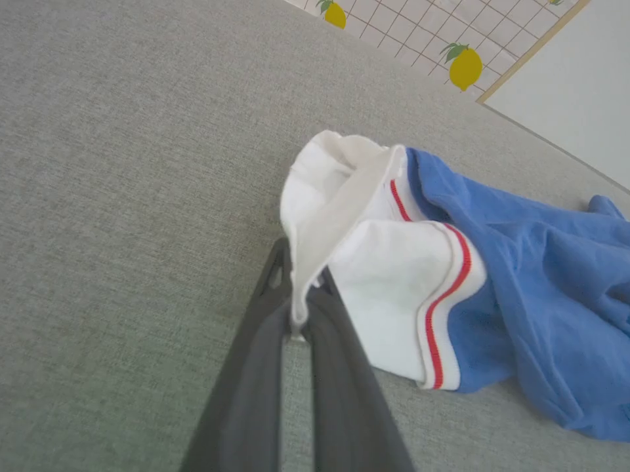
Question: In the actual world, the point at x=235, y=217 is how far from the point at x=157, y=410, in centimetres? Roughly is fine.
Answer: 9

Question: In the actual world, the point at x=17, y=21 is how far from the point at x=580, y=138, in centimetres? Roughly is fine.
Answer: 140

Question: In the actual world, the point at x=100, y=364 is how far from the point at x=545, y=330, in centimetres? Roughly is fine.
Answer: 19

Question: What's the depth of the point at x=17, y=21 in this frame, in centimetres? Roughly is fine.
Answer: 15

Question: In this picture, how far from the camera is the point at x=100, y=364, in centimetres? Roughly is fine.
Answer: 11

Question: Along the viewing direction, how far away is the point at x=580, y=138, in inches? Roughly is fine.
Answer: 43

